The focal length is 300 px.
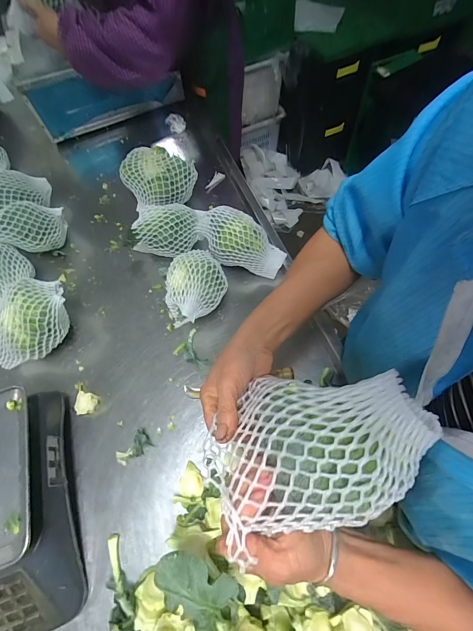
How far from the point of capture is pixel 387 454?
226 mm

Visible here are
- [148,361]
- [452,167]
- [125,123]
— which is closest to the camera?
[452,167]

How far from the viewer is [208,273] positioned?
1.820 feet

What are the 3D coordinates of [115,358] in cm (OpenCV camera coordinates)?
(-24.5, 8.7, 60.9)

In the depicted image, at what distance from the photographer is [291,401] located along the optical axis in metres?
0.25

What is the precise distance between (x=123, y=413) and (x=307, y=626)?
0.40 metres

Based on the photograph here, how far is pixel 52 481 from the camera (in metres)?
0.46

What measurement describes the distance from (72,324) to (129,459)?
0.32 metres

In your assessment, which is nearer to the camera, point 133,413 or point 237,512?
point 237,512

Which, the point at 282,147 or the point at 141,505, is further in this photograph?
the point at 282,147

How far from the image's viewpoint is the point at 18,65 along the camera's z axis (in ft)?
2.59

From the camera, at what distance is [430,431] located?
0.22 m

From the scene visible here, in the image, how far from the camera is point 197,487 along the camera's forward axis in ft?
1.59

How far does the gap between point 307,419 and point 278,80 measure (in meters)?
1.85

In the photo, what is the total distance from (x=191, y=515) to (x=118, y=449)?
168 millimetres

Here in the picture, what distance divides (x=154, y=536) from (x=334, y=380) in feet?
1.27

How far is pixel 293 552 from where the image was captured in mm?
238

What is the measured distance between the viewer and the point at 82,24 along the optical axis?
64.3 centimetres

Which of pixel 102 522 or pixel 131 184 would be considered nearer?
pixel 102 522

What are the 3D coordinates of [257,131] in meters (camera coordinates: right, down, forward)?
(0.118, -1.026, 1.684)

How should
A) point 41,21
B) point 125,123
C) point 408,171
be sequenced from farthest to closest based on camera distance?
point 125,123, point 41,21, point 408,171

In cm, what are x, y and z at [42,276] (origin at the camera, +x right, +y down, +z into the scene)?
(-45.2, -9.0, 70.4)

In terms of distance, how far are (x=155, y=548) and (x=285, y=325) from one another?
0.41 meters
